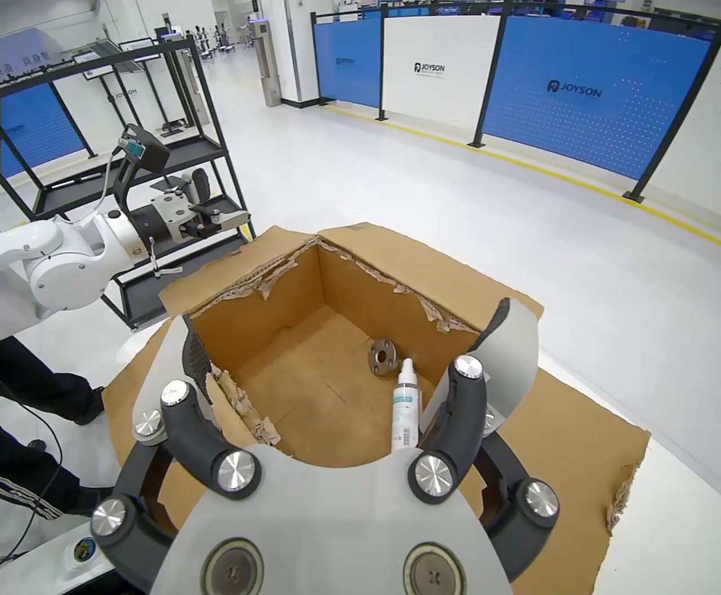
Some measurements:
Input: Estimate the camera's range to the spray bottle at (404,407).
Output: It's 0.354 m away.
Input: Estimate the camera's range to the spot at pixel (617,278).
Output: It's 1.375 m away.
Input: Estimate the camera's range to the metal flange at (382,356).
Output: It's 0.426 m away.
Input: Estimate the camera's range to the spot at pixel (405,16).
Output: It's 2.538 m away.
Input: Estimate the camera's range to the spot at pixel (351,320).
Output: It's 0.490 m away.
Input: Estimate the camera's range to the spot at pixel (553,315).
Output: It's 1.253 m away.
